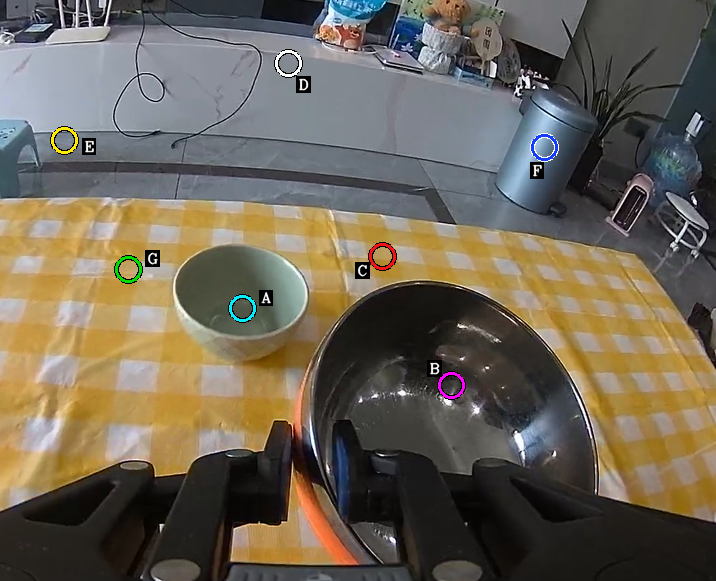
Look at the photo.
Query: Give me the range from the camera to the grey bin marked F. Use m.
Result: 1.50 m.
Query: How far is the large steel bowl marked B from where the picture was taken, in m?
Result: 0.21 m.
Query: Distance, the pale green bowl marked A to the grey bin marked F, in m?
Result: 1.43 m.
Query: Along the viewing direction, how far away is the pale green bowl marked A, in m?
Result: 0.38 m.
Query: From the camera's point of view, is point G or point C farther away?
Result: Point C.
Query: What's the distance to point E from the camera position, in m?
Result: 1.26 m.
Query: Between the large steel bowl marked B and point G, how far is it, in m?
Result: 0.32 m.
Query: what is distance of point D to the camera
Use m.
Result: 1.34 m.
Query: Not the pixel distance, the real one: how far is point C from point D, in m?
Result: 1.09 m.
